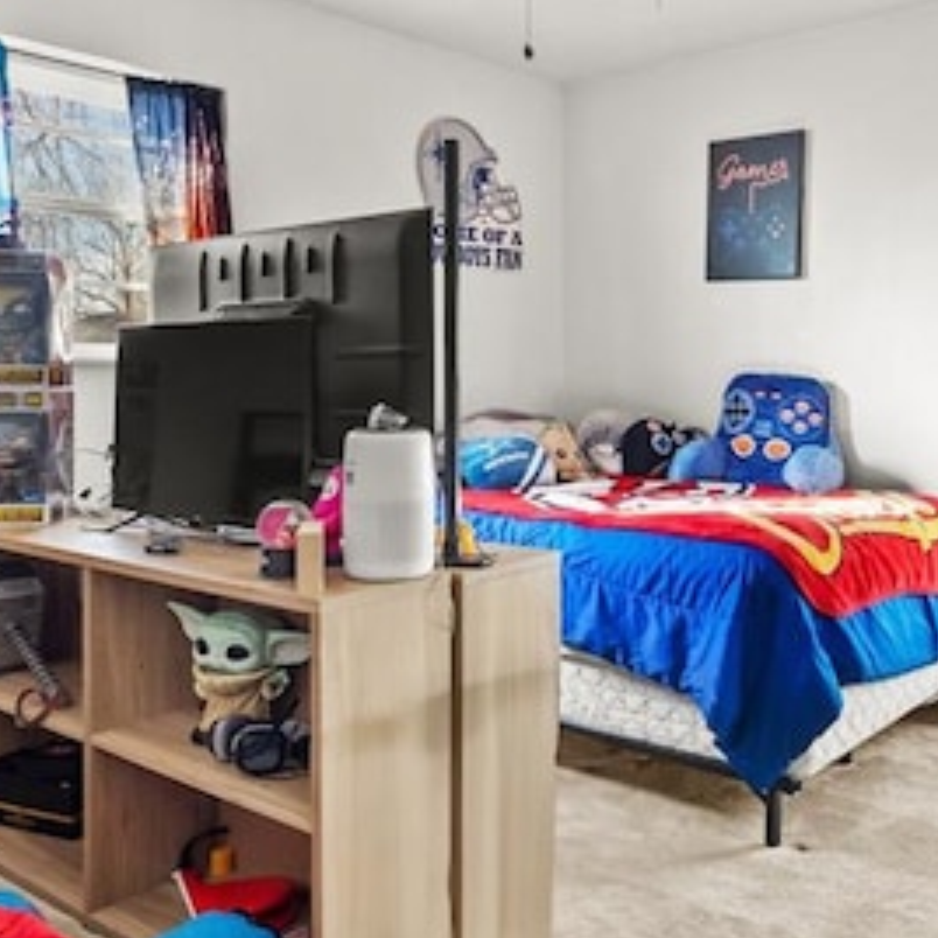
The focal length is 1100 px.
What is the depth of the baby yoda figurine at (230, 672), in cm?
204.3
